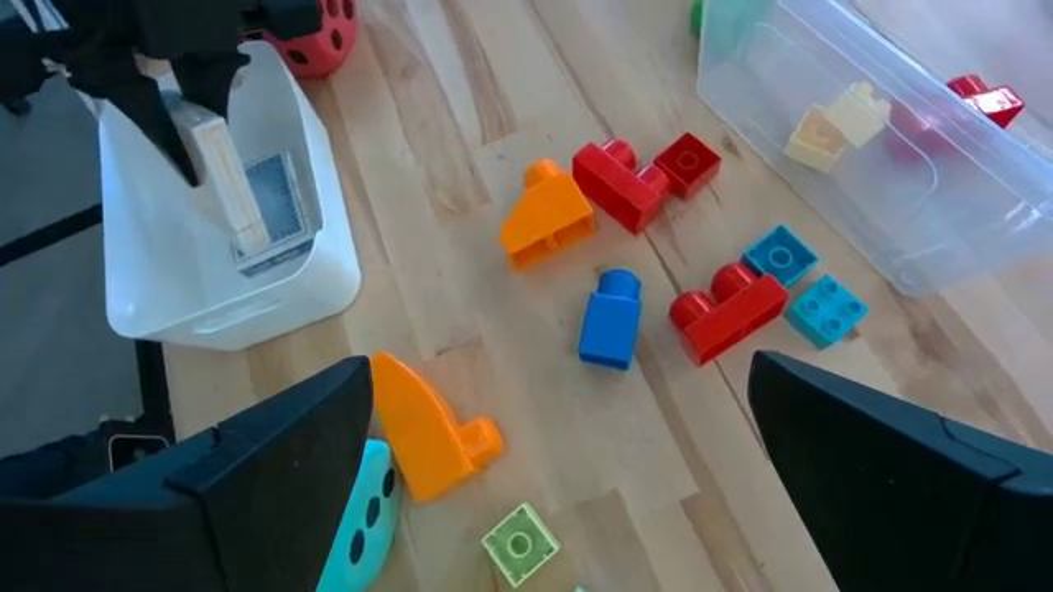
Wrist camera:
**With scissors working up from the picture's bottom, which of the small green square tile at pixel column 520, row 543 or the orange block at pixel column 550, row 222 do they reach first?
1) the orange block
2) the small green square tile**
2)

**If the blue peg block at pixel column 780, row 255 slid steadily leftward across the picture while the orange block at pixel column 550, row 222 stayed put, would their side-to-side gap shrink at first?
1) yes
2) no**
1)

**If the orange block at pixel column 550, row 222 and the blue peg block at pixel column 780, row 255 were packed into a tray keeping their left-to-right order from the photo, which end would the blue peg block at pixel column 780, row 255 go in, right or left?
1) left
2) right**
2)

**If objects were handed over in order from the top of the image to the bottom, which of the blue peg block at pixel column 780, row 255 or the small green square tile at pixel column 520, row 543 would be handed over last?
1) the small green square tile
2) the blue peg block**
1)

